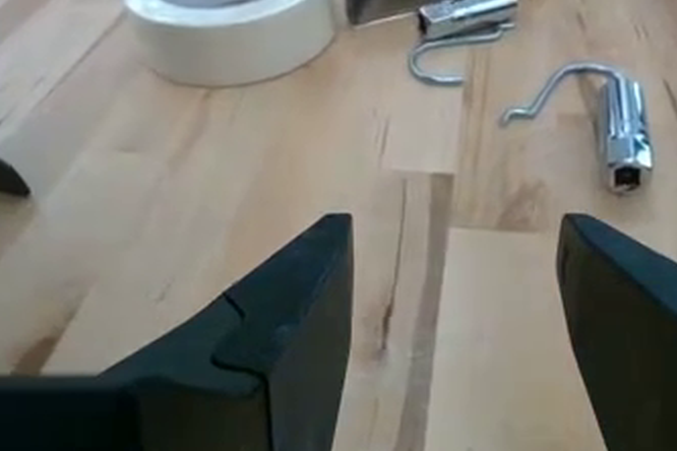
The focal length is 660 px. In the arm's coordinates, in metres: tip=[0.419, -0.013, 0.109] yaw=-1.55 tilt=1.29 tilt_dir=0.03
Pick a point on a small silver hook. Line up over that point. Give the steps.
Small silver hook: pixel (450, 41)
Spot straight below the gripper: below the image
Error right in the image ≈ 0.011 m
Error up in the image ≈ 0.251 m
Image right, in the arm's axes = (cos(yaw), sin(yaw)) = (cos(-1.55), sin(-1.55)) = (0.021, -1.000)
Image up, in the arm's axes = (-sin(yaw), cos(yaw)) = (1.000, 0.021)
Move = error right · image right + error up · image up = 0.011 · (0.021, -1.000) + 0.251 · (1.000, 0.021) = (0.251, -0.006) m
Target = tip + move = (0.419, -0.013) + (0.251, -0.006) = (0.670, -0.019) m
Distance to move = √(0.251² + (-0.006)²) = 0.251 m
Lined up to begin with (within 0.02 m)? 0.251 ≥ 0.02, so no
